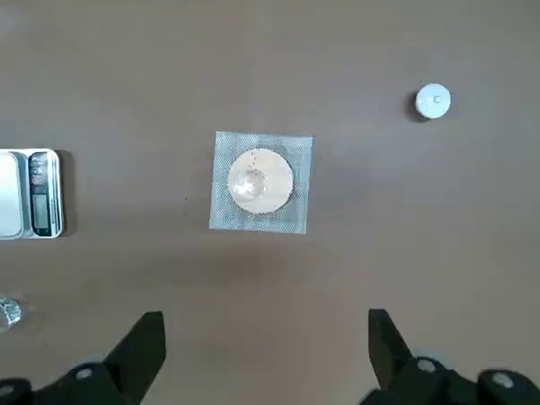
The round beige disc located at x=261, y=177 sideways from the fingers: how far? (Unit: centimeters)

left by 2.7 cm

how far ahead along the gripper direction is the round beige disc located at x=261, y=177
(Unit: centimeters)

29.1 cm

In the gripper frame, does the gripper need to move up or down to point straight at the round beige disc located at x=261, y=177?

up

